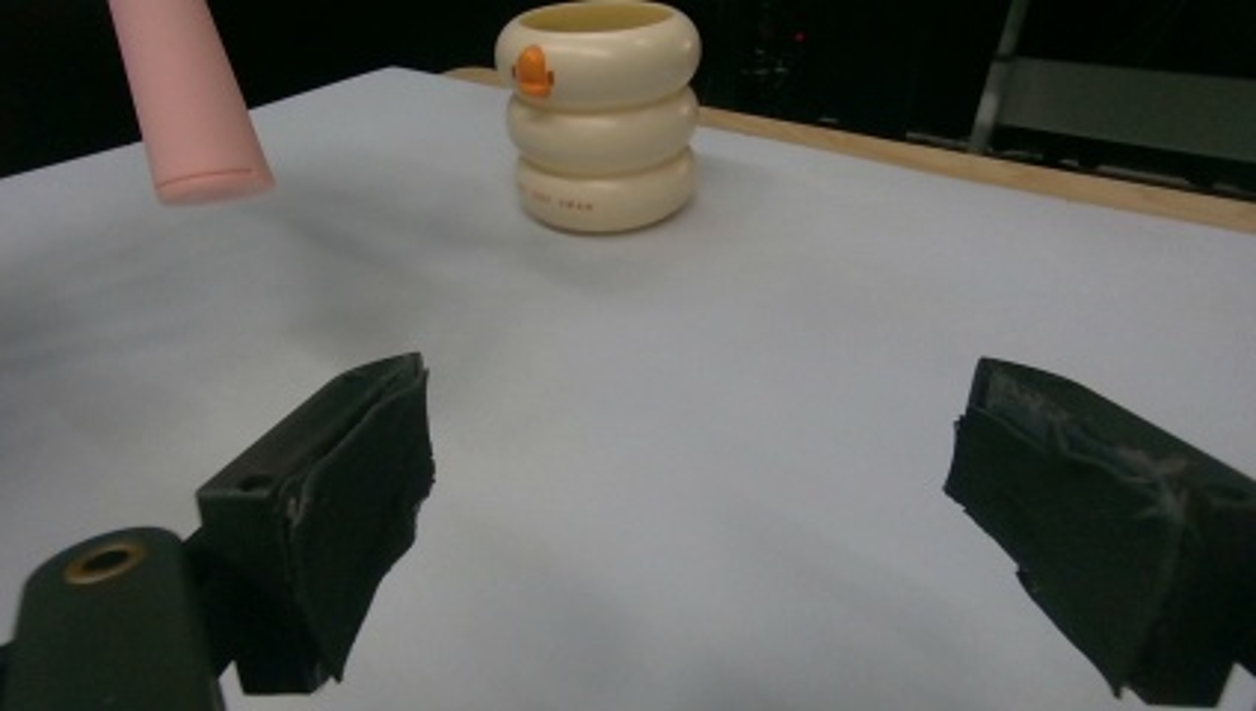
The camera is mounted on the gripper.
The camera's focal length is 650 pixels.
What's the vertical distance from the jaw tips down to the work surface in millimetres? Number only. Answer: 88
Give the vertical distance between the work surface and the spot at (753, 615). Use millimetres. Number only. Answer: 0
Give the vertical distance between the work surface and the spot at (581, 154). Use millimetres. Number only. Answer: 47
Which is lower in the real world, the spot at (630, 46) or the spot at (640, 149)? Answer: spot at (640, 149)
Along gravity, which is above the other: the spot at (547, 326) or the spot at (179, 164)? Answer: spot at (179, 164)
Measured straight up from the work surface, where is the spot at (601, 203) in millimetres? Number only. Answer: 21
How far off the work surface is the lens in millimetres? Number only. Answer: 163
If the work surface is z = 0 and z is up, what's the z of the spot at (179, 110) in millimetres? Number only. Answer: 110
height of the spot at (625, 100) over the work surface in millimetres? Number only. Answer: 70
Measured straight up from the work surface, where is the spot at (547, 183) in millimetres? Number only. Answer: 28
